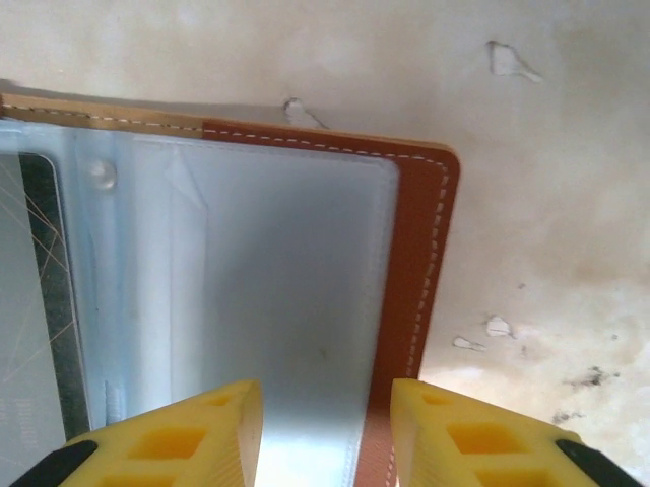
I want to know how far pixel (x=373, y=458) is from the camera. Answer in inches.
Looks like 4.6 inches.
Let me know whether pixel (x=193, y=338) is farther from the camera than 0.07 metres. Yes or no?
yes
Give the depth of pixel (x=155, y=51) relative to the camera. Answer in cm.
About 8.9 centimetres.
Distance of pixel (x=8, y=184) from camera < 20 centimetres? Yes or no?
yes
